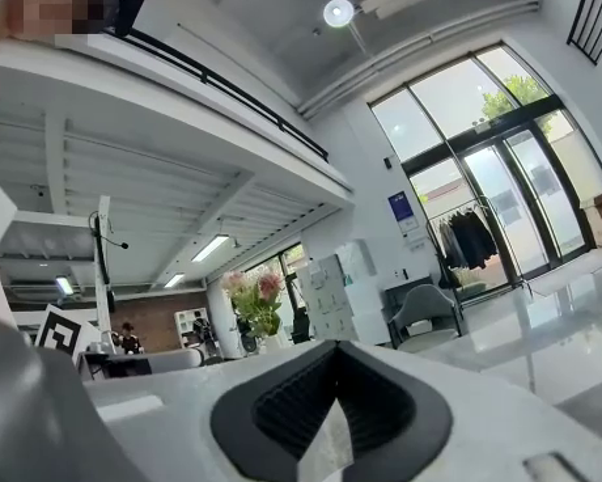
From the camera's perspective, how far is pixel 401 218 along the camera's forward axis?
2.916 m

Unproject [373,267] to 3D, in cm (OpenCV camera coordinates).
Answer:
(120.8, 45.5, 314.4)

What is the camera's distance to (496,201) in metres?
2.157

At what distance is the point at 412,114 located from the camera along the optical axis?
3.067 metres

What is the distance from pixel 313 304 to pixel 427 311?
2.371 metres

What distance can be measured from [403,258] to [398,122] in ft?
8.824

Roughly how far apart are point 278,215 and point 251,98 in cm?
205.9

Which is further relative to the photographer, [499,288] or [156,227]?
[156,227]

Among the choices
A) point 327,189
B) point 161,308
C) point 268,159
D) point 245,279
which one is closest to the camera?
point 245,279

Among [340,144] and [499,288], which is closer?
[499,288]

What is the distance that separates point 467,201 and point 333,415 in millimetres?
3452

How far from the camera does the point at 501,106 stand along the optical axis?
197.1 centimetres

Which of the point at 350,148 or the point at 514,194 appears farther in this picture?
the point at 350,148

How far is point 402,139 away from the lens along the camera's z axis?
318.7cm

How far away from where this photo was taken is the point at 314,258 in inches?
158.72

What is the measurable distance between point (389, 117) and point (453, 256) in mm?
2999

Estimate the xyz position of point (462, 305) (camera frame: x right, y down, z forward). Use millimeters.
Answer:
(2452, 1019, 2334)

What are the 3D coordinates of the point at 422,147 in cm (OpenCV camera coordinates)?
(211.3, -172.7, 294.7)

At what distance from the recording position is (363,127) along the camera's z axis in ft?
11.352

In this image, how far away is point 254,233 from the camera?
4385 mm

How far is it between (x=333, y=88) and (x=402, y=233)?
326.4cm

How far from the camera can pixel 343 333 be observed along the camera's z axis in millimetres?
3019

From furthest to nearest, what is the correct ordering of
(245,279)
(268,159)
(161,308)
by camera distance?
(161,308) > (268,159) > (245,279)
